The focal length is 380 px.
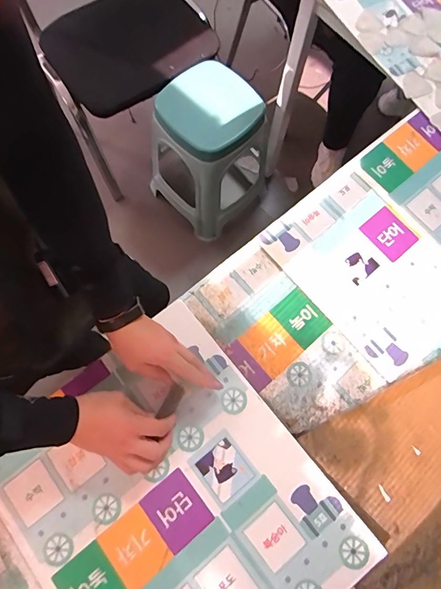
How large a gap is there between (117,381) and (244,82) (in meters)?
0.98

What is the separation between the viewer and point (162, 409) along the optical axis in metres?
0.56

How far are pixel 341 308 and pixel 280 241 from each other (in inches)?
6.04

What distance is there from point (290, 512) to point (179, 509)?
15.5cm

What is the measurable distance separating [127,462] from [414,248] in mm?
578

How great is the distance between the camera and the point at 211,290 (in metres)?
0.63

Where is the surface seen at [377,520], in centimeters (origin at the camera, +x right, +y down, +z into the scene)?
(21.9, 31.4, 53.3)

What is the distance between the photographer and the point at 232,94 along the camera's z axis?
1.17 m

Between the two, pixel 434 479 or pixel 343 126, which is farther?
pixel 343 126

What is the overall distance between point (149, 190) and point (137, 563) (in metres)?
1.24

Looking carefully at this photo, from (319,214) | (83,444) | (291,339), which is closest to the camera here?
(83,444)

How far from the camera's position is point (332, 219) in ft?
2.23

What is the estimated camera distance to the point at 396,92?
5.575ft

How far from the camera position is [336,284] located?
646 mm

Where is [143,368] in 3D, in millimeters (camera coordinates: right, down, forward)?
(-107, 103, 534)

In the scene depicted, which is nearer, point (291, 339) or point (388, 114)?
point (291, 339)

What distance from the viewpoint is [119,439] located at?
1.630ft

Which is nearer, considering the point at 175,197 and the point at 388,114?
the point at 175,197

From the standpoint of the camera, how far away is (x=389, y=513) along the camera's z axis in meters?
0.54

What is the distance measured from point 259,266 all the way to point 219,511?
37.4cm

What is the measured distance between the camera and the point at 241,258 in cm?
65.5

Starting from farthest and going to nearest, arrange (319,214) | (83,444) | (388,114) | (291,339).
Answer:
(388,114) > (319,214) > (291,339) > (83,444)

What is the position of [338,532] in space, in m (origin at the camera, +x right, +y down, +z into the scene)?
(0.160, 0.324, 0.521)
